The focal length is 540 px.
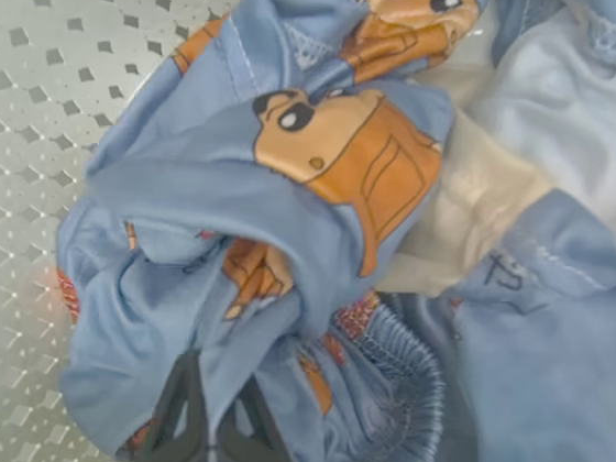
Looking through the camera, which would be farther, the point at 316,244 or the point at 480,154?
the point at 480,154

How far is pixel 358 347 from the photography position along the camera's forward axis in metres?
0.152

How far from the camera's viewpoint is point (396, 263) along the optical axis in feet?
0.474

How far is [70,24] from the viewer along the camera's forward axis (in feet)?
0.447

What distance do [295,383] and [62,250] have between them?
0.277 feet

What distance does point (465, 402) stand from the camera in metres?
0.138

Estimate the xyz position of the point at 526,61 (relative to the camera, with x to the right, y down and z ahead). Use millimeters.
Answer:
(51, -40, 145)

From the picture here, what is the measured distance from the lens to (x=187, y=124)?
13.8 centimetres

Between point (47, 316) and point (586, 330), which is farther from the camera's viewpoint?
point (47, 316)

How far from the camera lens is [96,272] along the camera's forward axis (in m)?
0.152

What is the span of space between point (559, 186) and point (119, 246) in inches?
4.37

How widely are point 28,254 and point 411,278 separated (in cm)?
11.0

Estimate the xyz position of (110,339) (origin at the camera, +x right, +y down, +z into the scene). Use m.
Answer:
(-0.054, 0.030, 0.140)

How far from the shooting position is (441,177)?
0.140 m

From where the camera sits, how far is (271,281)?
0.399 feet

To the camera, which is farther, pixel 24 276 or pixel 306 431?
pixel 24 276
